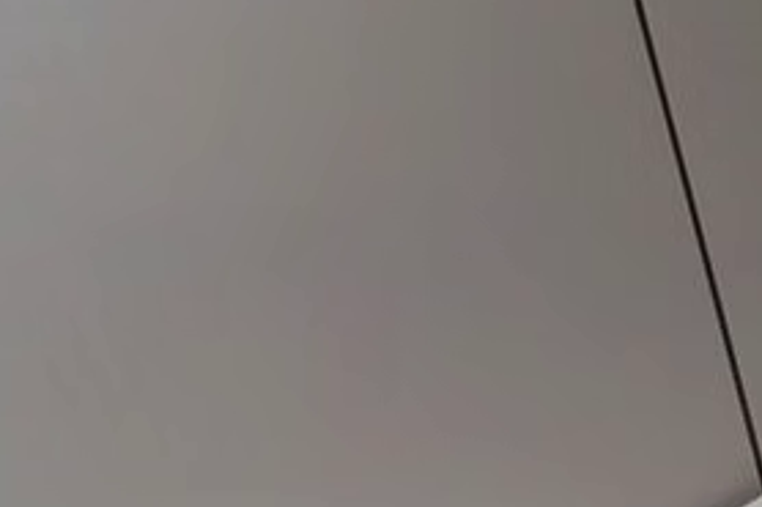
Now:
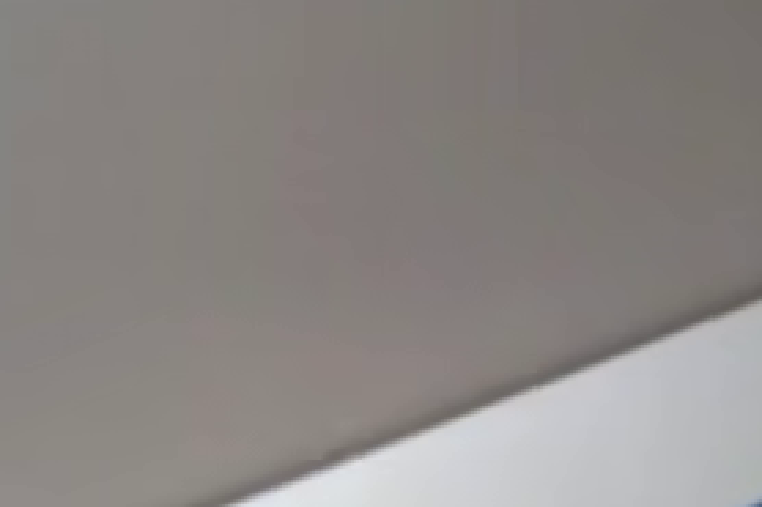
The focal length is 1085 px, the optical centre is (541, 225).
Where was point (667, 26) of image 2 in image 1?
[472, 327]
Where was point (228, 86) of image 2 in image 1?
out of view
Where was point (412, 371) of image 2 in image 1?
out of view
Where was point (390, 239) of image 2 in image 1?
out of view
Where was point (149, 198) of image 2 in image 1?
out of view
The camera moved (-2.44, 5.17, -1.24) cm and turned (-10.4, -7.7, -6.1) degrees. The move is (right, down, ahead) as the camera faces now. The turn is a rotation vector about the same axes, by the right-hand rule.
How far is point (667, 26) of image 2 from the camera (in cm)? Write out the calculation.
Match in image 1: (472, 327)
Lens distortion: small
Without the rotation = (472, 327) rotated by (10.4, 7.7, 6.1) degrees = (618, 129)
Parallax in y = 129 - 26 = 103 px
Pixels from centre = 129 - 225 = -96 px
Depth = (focal length * move down - pixels from centre * move ahead) / parallax = (1085 * 5.17 - (-96) * (-1.24)) / 103 = (5609.45 - 119.04) / 103 = 5490.41 / 103 = 53.3 cm
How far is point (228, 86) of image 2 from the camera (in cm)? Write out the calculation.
Match in image 1: out of view, so can't triangulate
Depth by eye ~ 47.1 cm
